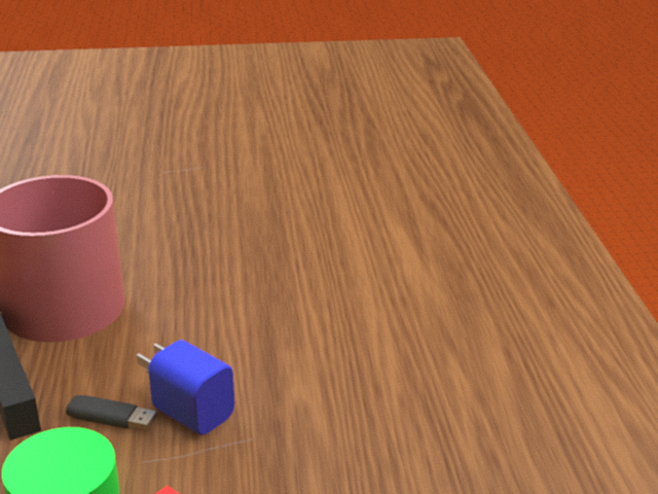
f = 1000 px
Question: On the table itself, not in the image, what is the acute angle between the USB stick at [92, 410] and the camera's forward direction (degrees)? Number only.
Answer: 75

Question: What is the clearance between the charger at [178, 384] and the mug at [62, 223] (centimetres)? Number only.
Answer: 7

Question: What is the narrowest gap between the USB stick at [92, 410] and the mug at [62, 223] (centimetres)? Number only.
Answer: 6

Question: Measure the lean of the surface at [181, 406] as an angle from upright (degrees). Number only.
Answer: 0

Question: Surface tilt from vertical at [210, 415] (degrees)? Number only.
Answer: 0

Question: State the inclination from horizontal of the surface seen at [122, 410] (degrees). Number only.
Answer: 1

